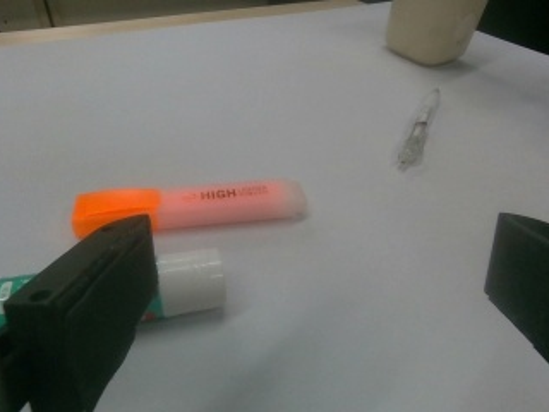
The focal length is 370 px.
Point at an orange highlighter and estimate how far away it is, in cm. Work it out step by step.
Position in the image: (177, 208)
Edge pixels: (73, 215), (302, 193)
Apparent span = √((302 − 73)² + (215 − 193)²) = 230 px
Physical span ≈ 11.9 cm
Depth = focal length × physical span ÷ apparent span = 370 × 11.9 ÷ 230 = 19.1 cm
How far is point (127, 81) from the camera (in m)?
0.316
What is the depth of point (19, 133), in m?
0.246
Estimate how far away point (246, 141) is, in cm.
27.0
